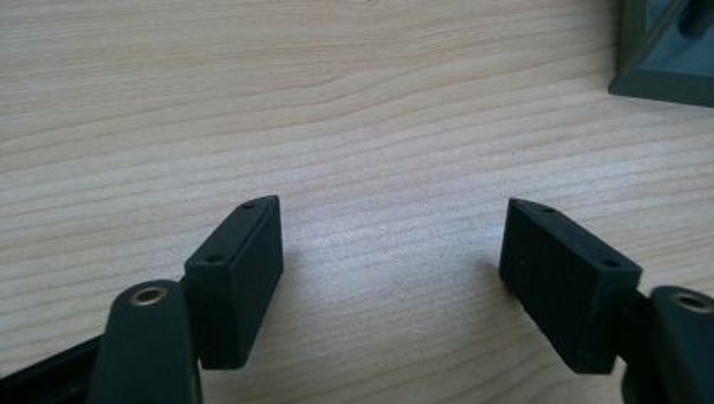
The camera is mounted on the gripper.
Query: How far is the bare table located at (x=354, y=110) to the point at (x=106, y=138) (centimetres)? No need to be exact.
Result: 9 cm
Query: How far is the point at (x=442, y=219) from me, looking through this camera (centimetres)? No need to be exact.
Result: 12 cm
Query: how far away is the point at (x=100, y=211) from the camera in this shot
[centimetres] No need to be exact.
Result: 12 cm
Query: Okay, the point at (x=512, y=228) versus the point at (x=32, y=83): which one's closer to the camera?
Result: the point at (x=512, y=228)
